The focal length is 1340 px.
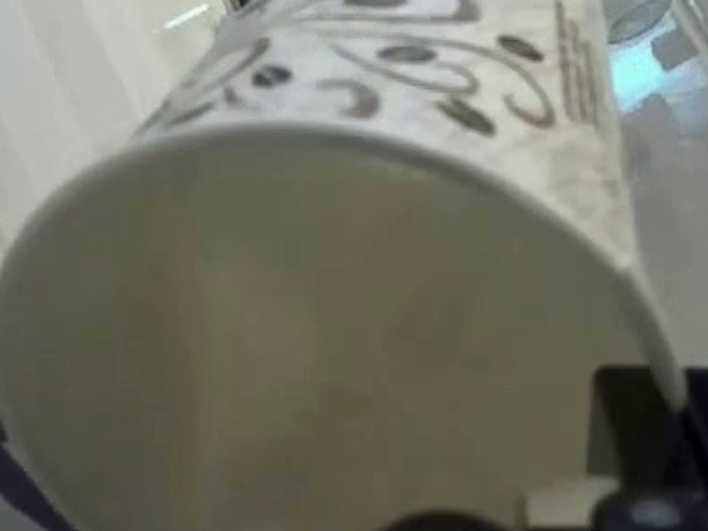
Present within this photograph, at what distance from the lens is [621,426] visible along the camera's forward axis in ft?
0.48

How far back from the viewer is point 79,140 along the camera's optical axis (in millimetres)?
355

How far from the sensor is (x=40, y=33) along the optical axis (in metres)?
0.36

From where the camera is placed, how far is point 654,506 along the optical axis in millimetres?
126

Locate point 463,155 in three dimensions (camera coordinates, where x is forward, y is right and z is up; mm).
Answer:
(148, 12, 12)

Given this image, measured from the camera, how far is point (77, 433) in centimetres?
17.4

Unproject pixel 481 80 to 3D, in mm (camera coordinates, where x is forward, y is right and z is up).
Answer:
(163, 16, 22)

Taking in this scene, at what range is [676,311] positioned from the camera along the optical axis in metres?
0.53

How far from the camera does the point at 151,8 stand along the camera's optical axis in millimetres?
511

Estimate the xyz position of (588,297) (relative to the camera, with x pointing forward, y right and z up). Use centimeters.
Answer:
(15.9, 2.8, -0.4)

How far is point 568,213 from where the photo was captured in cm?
15.1

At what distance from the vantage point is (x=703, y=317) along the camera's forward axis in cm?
51.7
